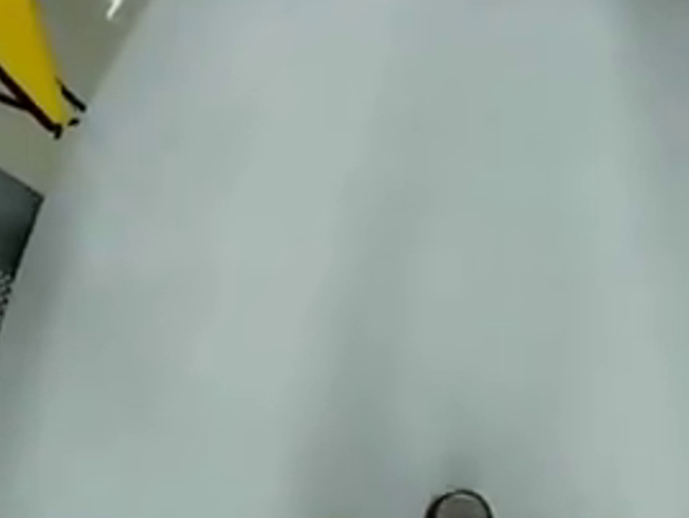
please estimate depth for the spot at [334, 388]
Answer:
7.2 in.
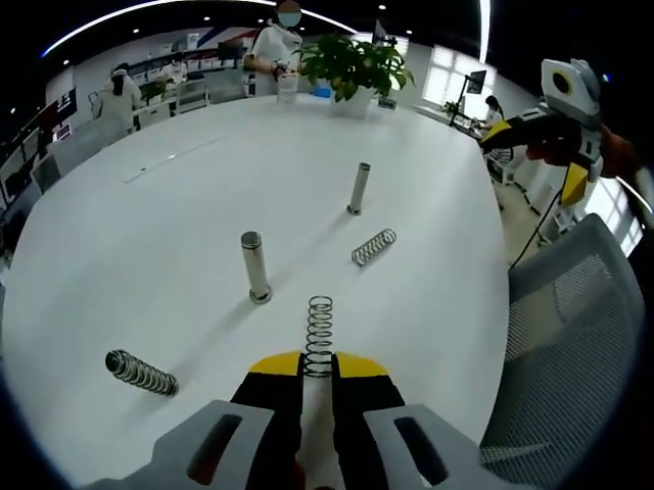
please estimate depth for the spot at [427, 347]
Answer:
5.5 in.
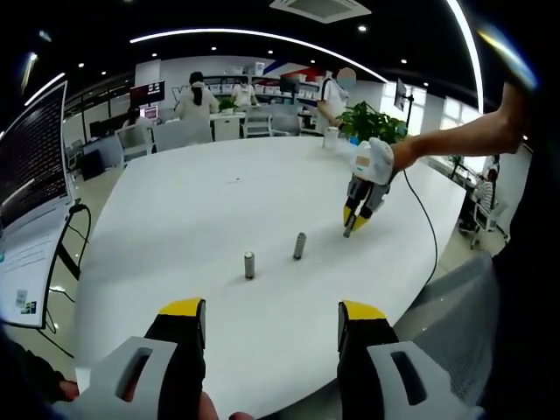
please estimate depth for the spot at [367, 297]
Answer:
10.8 in.
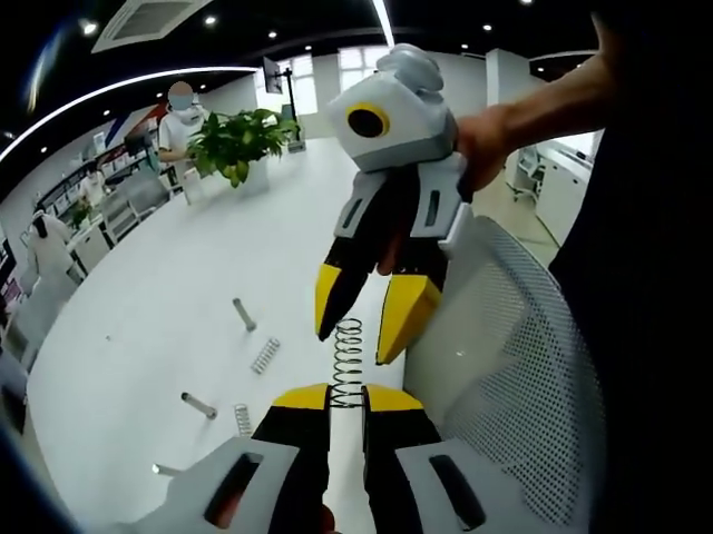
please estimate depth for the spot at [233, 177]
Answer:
25.0 in.
